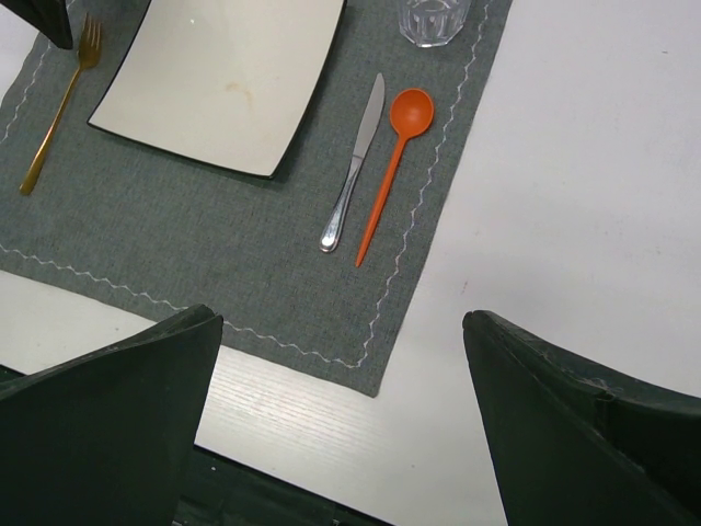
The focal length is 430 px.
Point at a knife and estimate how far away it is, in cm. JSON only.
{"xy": [376, 103], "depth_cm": 42.3}
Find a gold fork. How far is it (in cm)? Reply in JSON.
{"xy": [91, 38], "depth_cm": 47.4}
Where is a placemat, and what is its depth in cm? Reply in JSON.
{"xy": [139, 229], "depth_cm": 43.0}
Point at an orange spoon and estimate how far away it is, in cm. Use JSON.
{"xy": [412, 106], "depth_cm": 40.8}
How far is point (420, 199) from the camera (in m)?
0.402
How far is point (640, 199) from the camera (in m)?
0.382
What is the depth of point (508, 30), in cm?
42.4
